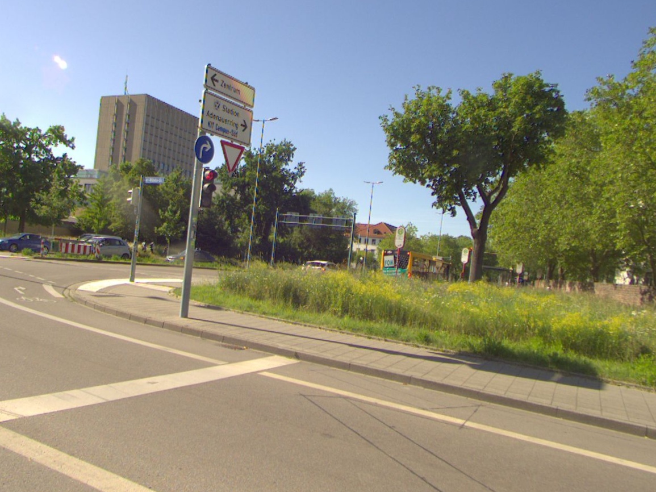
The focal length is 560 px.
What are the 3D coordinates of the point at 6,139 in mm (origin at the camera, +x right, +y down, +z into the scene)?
(-29492, -9512, 48318)

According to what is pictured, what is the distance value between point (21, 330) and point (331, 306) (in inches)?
310

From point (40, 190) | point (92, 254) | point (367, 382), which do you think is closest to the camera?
point (367, 382)

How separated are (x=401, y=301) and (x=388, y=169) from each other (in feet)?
46.8

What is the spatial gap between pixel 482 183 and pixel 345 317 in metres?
15.6

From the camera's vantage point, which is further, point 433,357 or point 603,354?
point 603,354

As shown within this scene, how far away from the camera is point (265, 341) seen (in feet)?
33.7

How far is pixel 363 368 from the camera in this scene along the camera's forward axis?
362 inches

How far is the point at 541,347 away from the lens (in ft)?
38.9

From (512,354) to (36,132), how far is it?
54168 millimetres

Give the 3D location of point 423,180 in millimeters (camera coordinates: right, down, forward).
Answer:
(4601, -3070, 28706)

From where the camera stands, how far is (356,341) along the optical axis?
1174 cm

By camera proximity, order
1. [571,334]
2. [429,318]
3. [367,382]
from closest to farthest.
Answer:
1. [367,382]
2. [571,334]
3. [429,318]

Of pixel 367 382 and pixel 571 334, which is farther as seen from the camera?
pixel 571 334

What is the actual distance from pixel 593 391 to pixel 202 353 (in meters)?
6.28

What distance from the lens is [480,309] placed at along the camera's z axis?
1493cm

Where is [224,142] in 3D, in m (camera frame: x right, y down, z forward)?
(-2.30, -2.18, 12.21)

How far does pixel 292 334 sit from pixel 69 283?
884 cm

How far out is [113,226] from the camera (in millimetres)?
65105

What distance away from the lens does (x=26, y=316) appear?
9893 mm

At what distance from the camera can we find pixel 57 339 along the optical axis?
8.13m

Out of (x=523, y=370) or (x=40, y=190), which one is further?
(x=40, y=190)

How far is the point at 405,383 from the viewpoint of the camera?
8.87m
